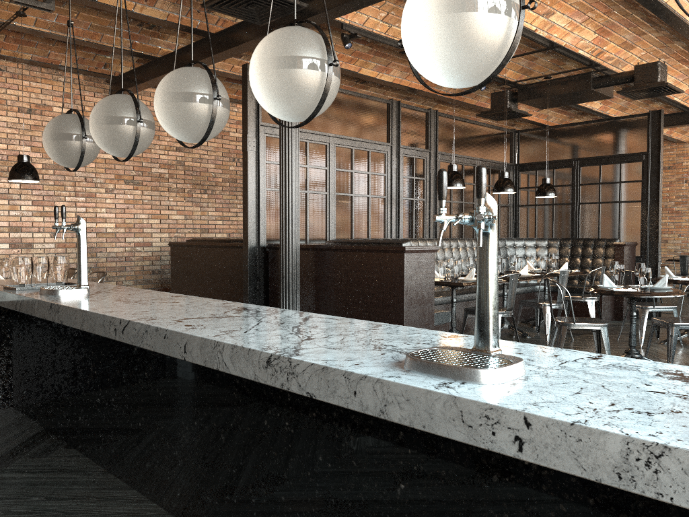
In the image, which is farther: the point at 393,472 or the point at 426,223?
the point at 426,223

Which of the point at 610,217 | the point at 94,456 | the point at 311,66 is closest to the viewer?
the point at 311,66

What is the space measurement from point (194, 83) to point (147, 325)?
3.46 ft

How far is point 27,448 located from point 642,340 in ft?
19.9

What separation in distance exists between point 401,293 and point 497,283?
11.8ft

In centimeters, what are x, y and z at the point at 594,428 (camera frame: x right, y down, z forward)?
(46, 31, 110)

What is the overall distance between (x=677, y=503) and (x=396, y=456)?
834 mm

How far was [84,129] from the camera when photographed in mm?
3629

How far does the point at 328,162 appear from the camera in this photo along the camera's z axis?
731cm

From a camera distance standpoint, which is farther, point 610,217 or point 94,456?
point 610,217

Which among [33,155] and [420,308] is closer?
[420,308]

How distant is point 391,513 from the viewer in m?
1.73

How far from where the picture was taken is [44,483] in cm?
302

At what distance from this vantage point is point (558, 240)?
9466 millimetres

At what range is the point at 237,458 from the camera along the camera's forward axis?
7.50 ft

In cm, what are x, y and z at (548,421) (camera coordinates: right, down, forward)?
(40, 32, 116)

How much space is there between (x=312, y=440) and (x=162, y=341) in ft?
2.36

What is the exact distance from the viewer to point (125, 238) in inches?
354

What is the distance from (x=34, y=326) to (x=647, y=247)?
823cm

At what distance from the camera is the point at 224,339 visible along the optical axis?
2.02 metres

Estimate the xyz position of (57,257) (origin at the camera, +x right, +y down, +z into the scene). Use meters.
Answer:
(-1.93, -0.01, 4.01)

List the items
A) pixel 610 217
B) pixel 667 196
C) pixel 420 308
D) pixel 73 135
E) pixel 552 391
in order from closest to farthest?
pixel 552 391 < pixel 73 135 < pixel 420 308 < pixel 610 217 < pixel 667 196

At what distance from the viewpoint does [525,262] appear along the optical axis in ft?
31.1
